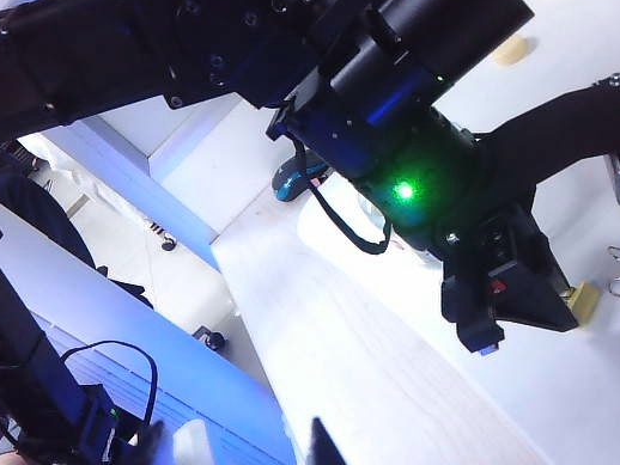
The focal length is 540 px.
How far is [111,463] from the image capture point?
0.502 meters

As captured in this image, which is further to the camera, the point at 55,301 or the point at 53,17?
the point at 55,301

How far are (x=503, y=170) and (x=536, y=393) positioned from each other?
0.472ft

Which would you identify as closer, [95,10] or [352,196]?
[95,10]

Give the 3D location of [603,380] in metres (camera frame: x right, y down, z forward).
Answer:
(0.159, 0.080, 0.304)

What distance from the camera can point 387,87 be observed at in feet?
0.768

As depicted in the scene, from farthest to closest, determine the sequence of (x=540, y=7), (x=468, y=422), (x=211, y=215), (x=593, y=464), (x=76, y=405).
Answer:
1. (x=211, y=215)
2. (x=540, y=7)
3. (x=76, y=405)
4. (x=468, y=422)
5. (x=593, y=464)

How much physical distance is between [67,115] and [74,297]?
59.1 cm

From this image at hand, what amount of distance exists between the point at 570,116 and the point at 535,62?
296 millimetres

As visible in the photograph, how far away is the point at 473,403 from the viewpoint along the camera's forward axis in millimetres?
412

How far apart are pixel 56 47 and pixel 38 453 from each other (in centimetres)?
37.3

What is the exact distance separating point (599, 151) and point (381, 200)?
0.099 meters

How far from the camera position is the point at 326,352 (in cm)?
54.8

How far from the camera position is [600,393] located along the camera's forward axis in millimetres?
301

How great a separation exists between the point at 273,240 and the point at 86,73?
1.653ft

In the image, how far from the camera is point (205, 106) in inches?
30.27

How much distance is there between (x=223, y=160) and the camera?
81.3 centimetres

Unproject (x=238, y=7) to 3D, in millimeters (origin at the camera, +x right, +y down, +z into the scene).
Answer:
(-28, -90, 214)

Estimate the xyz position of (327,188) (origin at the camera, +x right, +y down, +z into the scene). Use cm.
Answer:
(2.0, -5.1, 61.9)

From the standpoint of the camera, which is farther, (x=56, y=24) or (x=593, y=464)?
(x=593, y=464)

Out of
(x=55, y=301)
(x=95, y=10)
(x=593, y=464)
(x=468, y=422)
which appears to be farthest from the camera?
(x=55, y=301)

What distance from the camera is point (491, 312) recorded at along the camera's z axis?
0.243m

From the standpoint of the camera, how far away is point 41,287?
2.465ft
